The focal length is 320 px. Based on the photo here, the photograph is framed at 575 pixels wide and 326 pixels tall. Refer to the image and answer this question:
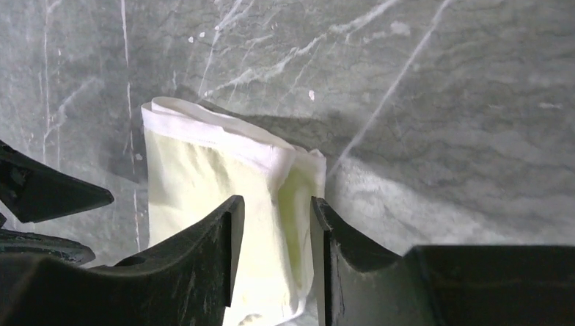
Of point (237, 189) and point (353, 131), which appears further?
point (237, 189)

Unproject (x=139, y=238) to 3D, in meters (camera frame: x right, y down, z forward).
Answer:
(-0.148, 0.075, 0.317)

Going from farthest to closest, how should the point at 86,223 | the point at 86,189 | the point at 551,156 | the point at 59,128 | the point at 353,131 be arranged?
the point at 86,223 → the point at 59,128 → the point at 86,189 → the point at 353,131 → the point at 551,156

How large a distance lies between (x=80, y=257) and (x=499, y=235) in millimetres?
256

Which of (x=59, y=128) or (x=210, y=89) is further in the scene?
(x=59, y=128)

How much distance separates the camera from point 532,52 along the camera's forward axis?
4.74 inches

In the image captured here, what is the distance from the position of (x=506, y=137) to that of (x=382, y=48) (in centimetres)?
6.6

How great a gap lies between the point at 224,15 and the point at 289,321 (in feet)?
0.708

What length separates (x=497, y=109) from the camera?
0.131 meters

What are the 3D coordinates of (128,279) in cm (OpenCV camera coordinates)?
(-2.2, 1.6, 4.4)

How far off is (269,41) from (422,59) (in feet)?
0.270

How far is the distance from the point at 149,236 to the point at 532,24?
29.1cm

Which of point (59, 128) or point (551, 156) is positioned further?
point (59, 128)

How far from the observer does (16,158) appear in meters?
0.242

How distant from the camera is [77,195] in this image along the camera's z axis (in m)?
0.263

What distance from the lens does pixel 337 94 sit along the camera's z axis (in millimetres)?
166

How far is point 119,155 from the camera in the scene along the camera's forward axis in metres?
0.293

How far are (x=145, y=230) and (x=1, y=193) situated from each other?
11.3 cm

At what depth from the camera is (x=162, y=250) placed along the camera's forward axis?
0.086 m

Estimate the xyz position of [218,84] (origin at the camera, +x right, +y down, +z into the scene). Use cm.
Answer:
(-4.4, -5.1, 20.6)

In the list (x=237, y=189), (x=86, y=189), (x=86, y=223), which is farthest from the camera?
(x=86, y=223)

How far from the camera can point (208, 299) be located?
8.6 centimetres

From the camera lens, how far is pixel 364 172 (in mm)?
171
